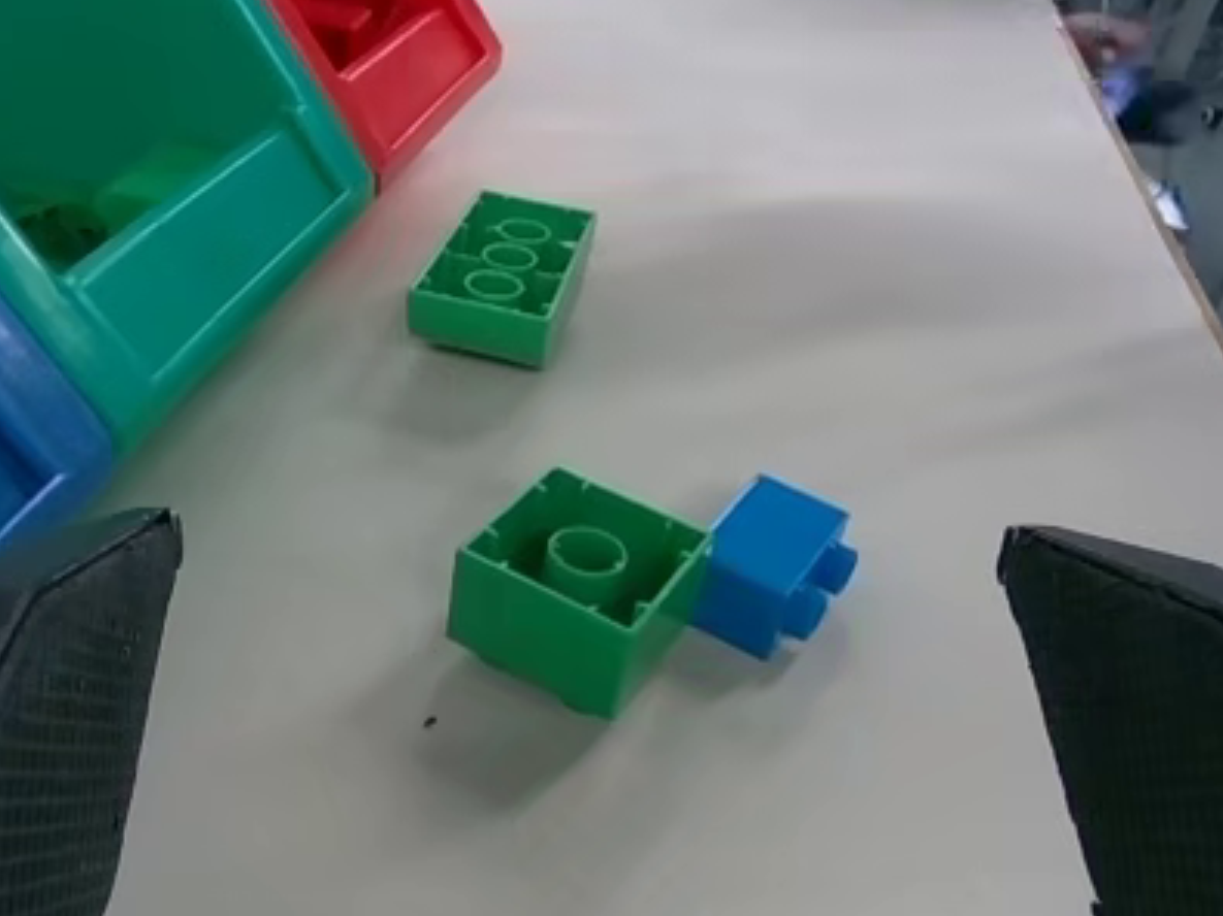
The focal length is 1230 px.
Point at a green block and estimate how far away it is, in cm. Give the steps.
Pixel: (580, 583)
Endpoints: (482, 536), (676, 640)
Apparent size = √((676 − 482)² + (640 − 536)²) = 220 px
Real size ≈ 3.6 cm
Distance from the camera = focal length × real size ÷ apparent size = 1230 × 3.6 ÷ 220 = 20.1 cm
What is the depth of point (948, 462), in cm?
27.2
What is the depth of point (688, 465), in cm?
26.0
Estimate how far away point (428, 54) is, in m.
0.352
